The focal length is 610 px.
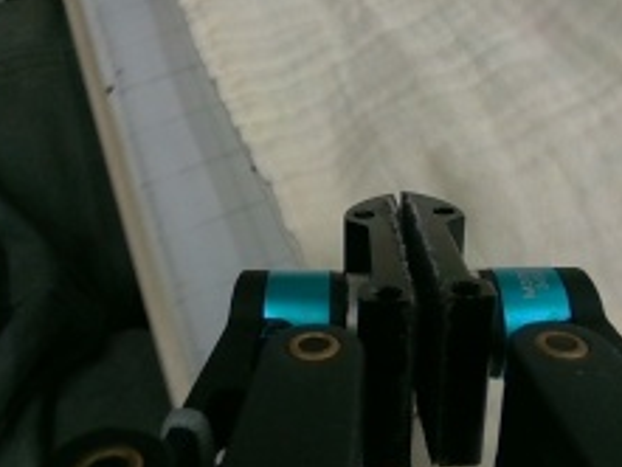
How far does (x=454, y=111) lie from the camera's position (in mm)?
172

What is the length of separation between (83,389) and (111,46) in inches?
5.56

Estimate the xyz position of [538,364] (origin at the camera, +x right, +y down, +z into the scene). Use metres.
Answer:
(0.025, 0.014, 0.065)

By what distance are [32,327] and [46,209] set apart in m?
0.062

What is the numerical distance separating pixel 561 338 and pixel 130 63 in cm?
17.0

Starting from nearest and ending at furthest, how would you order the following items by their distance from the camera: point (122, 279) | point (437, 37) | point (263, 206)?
point (263, 206)
point (437, 37)
point (122, 279)

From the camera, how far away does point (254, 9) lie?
20.4cm

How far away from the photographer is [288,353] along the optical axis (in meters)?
0.068

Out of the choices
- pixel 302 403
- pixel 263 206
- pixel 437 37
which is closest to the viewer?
pixel 302 403

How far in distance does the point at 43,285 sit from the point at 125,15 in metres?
0.127

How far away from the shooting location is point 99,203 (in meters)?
0.297

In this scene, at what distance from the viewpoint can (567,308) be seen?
77 millimetres

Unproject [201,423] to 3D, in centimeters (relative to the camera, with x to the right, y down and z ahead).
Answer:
(-1.2, 2.1, 6.8)

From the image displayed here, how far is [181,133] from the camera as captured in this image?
182 millimetres

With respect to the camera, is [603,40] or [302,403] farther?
[603,40]

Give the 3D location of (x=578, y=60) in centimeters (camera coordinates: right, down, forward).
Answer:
(8.1, -5.2, 18.1)

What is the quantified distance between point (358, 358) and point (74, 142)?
0.273 m

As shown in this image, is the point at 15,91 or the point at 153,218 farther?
the point at 15,91

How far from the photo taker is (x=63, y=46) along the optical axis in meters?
0.323

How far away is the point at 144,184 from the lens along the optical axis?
0.173 meters

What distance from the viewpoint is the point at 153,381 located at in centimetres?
26.4
